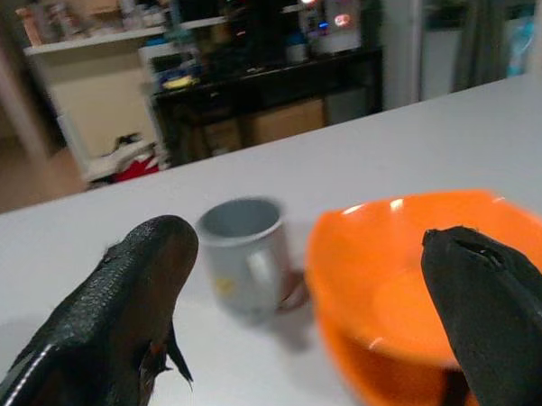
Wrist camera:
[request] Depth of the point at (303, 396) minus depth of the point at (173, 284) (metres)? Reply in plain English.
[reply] How much farther the point at (303, 396) is than the point at (173, 284) from the camera: 0.154 meters.
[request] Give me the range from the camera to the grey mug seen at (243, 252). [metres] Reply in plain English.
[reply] The distance from the camera to the grey mug seen at (243, 252) is 0.281 meters.
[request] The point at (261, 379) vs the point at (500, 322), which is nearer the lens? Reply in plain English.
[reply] Comparing the point at (261, 379) and the point at (500, 322), the smaller distance from the camera belongs to the point at (500, 322).
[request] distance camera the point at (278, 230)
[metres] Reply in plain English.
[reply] The estimated depth of the point at (278, 230) from the camera is 0.286 meters.
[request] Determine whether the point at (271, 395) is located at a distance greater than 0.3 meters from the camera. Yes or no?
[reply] no
